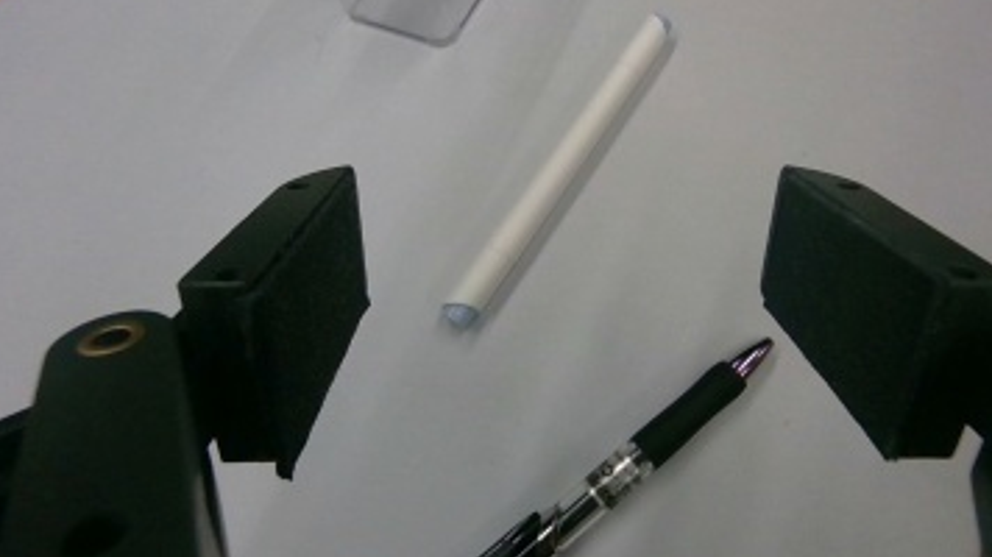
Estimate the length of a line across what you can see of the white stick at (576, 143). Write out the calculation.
Actual size ~ 14.3 cm
Opposite edges: (455, 319), (662, 19)
Size in the image = sqrt((662 - 455)**2 + (319 - 19)**2) = 364 px
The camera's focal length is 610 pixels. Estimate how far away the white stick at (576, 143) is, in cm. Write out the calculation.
Distance from the camera = focal length * actual size / size in the image = 610 * 14.3 / 364 = 24.0 cm
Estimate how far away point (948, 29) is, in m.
0.231
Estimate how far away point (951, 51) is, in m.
0.227
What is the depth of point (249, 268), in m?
0.074
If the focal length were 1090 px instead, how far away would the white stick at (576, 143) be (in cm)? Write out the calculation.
Distance from the camera = focal length * actual size / size in the image = 1090 * 14.3 / 364 = 42.8 cm
